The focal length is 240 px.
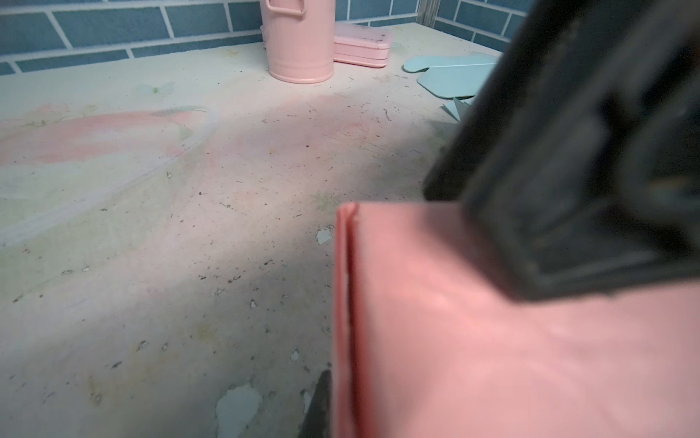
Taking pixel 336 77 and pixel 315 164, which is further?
pixel 336 77

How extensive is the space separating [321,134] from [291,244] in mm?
137

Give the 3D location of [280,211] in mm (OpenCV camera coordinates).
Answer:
(-45, -18, 182)

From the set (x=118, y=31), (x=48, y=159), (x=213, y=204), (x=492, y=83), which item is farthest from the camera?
(x=118, y=31)

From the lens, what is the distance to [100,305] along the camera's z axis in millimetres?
133

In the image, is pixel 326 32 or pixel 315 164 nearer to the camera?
pixel 315 164

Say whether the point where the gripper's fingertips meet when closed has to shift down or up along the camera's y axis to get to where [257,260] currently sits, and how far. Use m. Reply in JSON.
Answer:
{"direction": "up", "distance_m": 0.038}

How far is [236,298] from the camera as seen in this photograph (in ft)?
0.457

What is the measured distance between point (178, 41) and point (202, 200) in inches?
14.41

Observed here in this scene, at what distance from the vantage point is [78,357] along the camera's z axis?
0.117m

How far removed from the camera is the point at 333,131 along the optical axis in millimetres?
257

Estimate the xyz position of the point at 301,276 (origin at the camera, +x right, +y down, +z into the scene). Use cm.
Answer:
(-2.4, 2.1, 15.0)

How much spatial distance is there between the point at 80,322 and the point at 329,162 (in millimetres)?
188

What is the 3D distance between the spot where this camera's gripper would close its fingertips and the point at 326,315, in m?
0.043

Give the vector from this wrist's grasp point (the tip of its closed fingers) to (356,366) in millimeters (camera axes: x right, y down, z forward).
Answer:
(4, -23, -37)

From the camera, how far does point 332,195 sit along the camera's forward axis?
0.197m

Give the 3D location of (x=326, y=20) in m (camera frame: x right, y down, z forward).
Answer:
(-0.017, -0.244, 0.295)

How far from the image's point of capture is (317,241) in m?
0.167

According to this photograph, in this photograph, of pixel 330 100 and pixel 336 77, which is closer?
pixel 330 100

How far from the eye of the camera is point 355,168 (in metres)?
0.220

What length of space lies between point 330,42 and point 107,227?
0.311 meters

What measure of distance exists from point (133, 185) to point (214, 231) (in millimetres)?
86

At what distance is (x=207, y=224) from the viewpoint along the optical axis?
6.72 inches

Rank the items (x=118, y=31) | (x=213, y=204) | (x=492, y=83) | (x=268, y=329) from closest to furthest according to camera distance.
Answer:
(x=492, y=83) < (x=268, y=329) < (x=213, y=204) < (x=118, y=31)

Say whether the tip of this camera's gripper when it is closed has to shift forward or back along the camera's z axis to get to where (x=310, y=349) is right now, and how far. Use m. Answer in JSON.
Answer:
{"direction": "forward", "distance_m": 0.030}

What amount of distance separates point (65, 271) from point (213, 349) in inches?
4.17

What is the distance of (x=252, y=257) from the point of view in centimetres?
15.6
